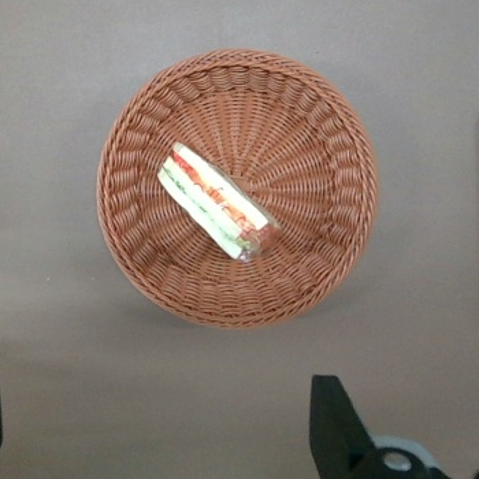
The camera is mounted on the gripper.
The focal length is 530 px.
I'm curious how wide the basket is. 0.289 m.
